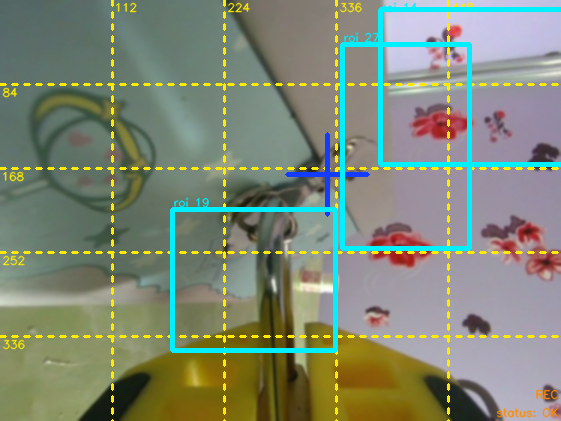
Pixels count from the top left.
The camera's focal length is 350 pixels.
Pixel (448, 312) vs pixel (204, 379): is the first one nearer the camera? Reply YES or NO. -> NO.
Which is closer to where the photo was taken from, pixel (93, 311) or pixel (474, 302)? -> From the camera's viewpoint, the closer of pixel (93, 311) and pixel (474, 302) is pixel (93, 311).
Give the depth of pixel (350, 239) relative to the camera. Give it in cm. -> Pixel (350, 239) appears at a camera distance of 69.3 centimeters.
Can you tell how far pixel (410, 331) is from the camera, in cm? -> The image puts pixel (410, 331) at a depth of 61.2 centimeters.
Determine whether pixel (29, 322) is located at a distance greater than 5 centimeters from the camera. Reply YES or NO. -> YES.
